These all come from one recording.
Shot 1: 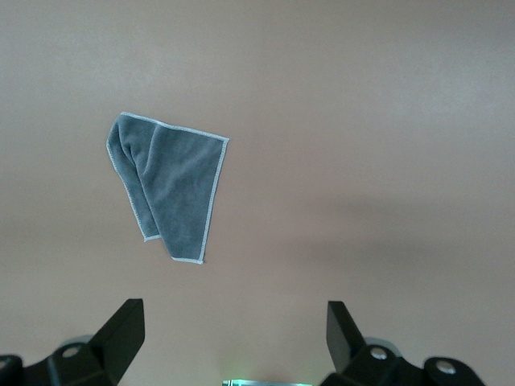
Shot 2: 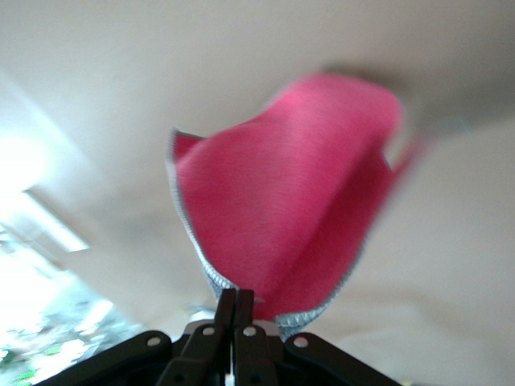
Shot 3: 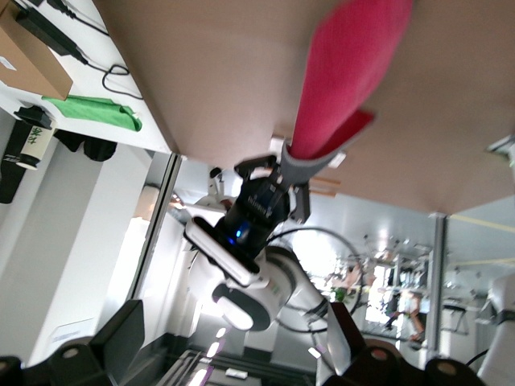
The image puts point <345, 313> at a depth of 13.1 cm.
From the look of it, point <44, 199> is 229.4 cm from the camera.
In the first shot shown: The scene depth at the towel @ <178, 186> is 56.1 cm.
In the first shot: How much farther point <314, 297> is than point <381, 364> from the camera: 52.0 cm.
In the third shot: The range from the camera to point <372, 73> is 45.8 cm.
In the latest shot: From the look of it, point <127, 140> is 125.6 cm from the camera.
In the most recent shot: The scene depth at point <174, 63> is 72.6 cm.
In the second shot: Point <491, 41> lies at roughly 26.1 cm from the camera.
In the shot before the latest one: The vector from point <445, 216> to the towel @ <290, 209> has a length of 29.8 cm.
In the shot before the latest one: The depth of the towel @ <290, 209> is 19.2 cm.
